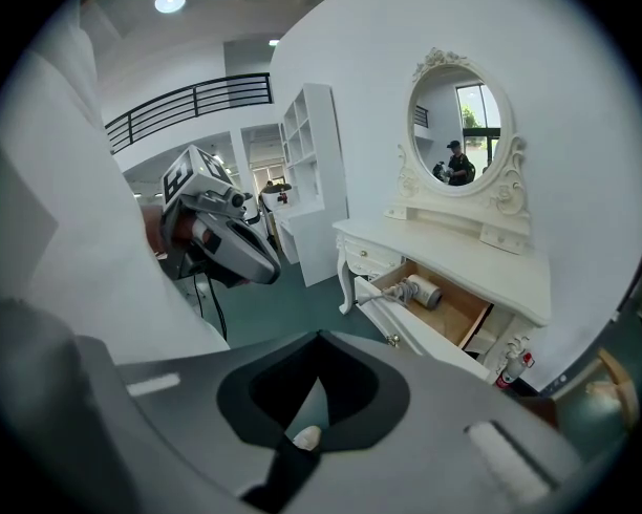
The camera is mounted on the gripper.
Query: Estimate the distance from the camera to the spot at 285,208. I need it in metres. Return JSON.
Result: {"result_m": 1.9}
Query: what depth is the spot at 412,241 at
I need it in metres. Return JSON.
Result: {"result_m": 0.6}
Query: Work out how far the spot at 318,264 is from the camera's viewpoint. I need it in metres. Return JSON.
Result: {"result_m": 1.7}
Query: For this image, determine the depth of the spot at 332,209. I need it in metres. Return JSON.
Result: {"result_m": 1.5}
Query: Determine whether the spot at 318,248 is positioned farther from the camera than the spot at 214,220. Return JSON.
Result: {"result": true}
